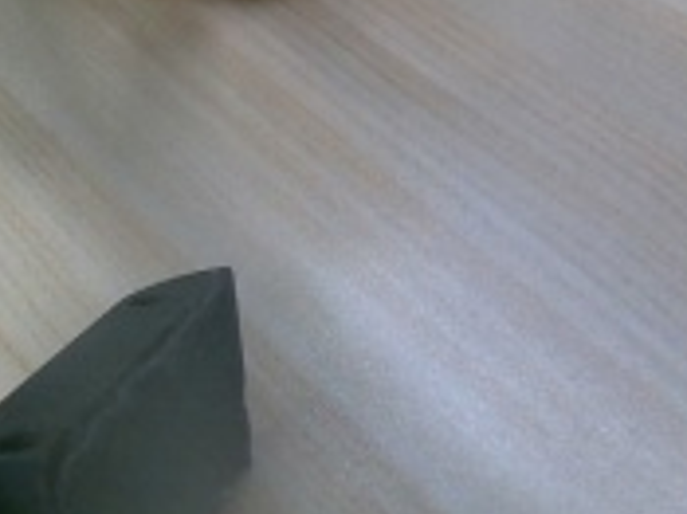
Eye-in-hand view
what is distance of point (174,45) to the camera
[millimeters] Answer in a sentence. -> It's about 140 millimeters away.
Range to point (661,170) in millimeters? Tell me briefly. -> 114 millimeters or so.
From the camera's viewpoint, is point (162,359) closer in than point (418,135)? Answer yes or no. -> Yes.
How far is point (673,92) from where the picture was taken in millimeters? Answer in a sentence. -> Point (673,92) sits about 121 millimeters away.
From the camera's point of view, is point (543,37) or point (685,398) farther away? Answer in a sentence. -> That would be point (543,37).
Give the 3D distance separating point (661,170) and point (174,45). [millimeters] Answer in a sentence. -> It's about 77 millimeters.
